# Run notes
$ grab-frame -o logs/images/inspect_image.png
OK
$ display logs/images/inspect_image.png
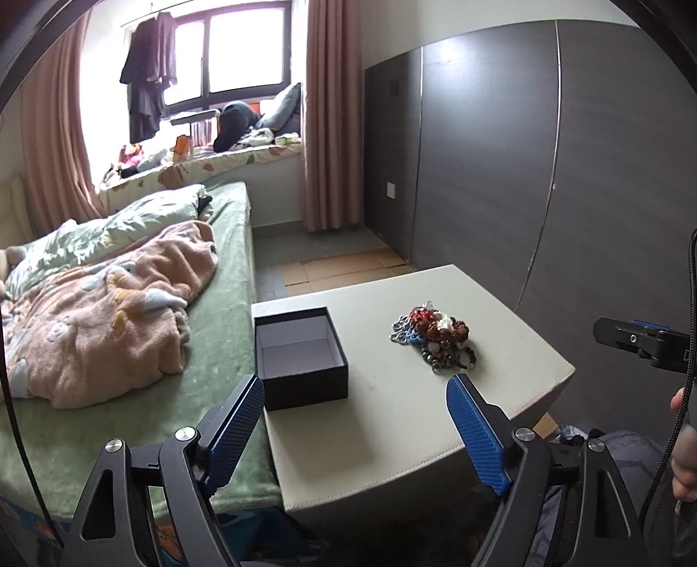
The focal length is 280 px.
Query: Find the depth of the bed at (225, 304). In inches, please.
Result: 19.5 inches
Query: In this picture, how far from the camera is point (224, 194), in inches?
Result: 51.7 inches
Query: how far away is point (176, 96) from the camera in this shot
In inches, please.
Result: 73.3 inches
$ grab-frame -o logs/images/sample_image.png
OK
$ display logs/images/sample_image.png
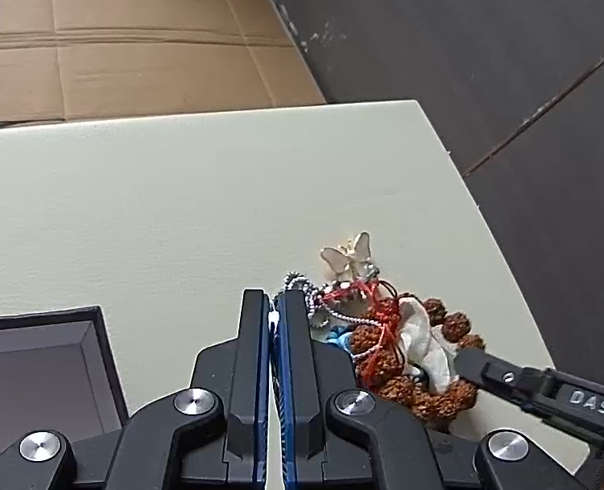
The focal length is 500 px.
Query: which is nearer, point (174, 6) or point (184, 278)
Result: point (184, 278)
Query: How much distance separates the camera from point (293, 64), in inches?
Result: 42.4 inches
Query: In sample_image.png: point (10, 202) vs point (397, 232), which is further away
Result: point (397, 232)
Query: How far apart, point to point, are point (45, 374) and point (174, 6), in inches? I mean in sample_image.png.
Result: 39.2 inches
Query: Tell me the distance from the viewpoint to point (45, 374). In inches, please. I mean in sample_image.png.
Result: 8.2 inches
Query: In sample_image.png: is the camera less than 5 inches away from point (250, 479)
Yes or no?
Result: yes
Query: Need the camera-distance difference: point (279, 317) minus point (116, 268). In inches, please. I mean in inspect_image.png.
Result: -3.1 inches
